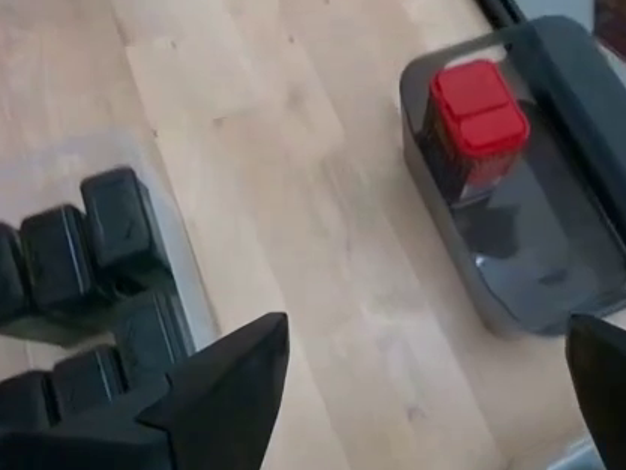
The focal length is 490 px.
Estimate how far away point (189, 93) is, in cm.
39.5
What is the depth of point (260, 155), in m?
0.380
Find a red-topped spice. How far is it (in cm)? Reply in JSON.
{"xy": [476, 125], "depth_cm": 29.7}
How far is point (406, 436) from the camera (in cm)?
32.1
